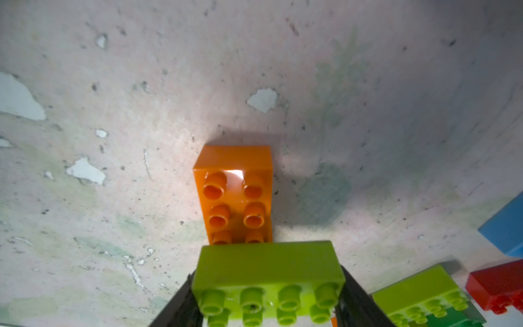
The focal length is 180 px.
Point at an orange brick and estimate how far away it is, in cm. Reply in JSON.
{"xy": [233, 170], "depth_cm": 7.1}
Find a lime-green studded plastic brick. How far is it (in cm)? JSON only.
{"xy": [280, 281], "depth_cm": 7.0}
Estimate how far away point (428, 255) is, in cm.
14.7
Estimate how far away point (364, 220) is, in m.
0.12
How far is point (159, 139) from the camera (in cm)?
8.6
